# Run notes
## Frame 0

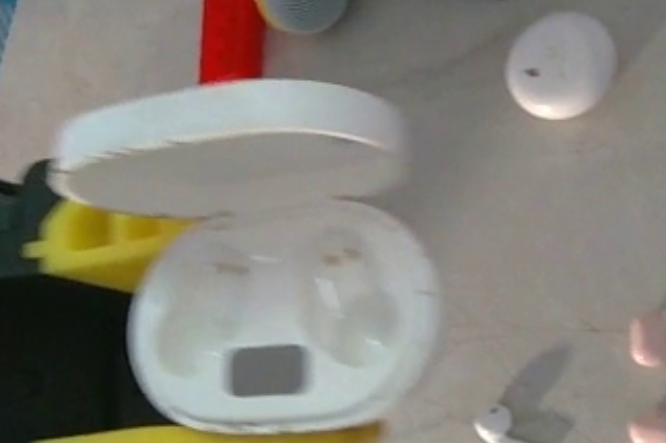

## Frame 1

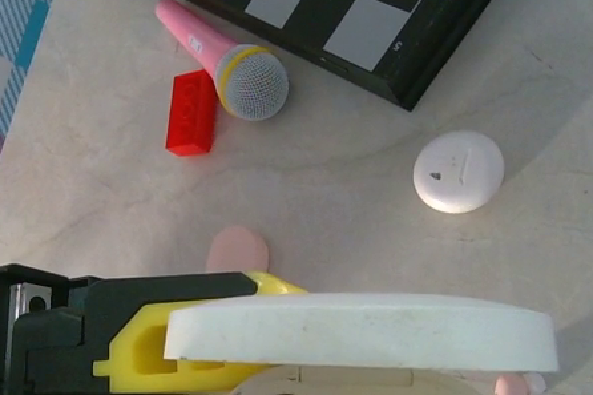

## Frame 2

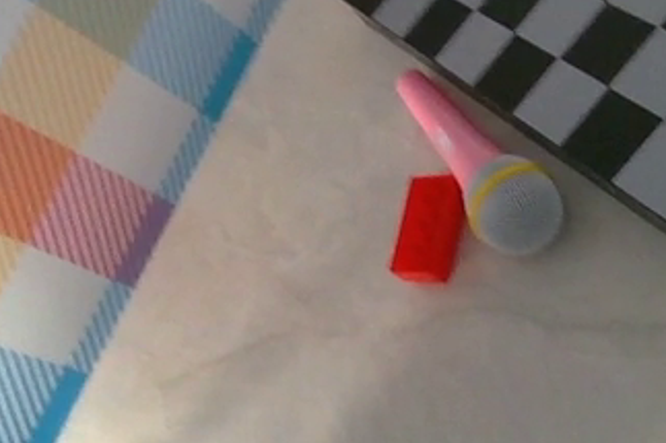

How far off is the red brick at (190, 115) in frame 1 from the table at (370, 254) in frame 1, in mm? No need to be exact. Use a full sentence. The straight-line distance between the table at (370, 254) in frame 1 and the red brick at (190, 115) in frame 1 is 183 mm.
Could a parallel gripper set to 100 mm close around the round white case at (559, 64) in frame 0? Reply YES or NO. YES
